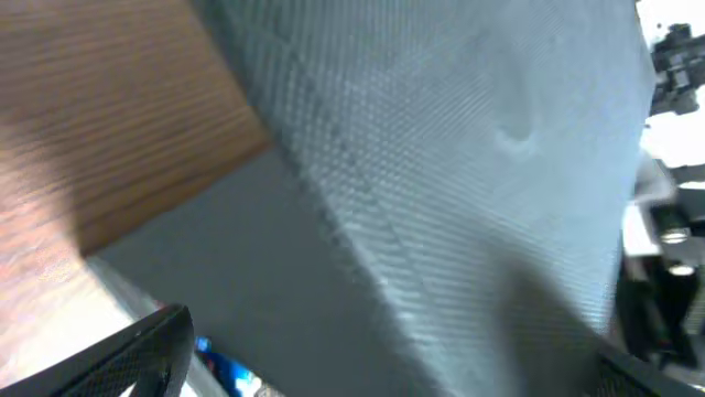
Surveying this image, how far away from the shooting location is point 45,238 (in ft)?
0.679

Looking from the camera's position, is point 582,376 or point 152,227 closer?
point 582,376

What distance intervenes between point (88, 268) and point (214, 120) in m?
0.135

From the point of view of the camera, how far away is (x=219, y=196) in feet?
0.912

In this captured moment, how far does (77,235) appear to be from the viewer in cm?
21.7

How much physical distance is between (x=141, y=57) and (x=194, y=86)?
3.9 cm

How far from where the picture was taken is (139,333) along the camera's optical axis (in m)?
0.078

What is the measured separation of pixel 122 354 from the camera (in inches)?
2.82

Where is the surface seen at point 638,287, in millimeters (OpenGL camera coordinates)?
(148, -46, -185)

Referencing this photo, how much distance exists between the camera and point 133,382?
3.04 inches

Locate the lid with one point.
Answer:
[463, 165]

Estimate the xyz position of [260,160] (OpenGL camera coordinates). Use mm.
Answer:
(-81, 33, -306)

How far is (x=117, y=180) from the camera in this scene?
0.235 meters

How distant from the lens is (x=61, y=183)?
0.704 feet

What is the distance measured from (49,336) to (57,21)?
7.58 inches

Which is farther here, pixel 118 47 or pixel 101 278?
pixel 118 47

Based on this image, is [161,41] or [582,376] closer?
[582,376]

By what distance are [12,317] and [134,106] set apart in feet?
0.472
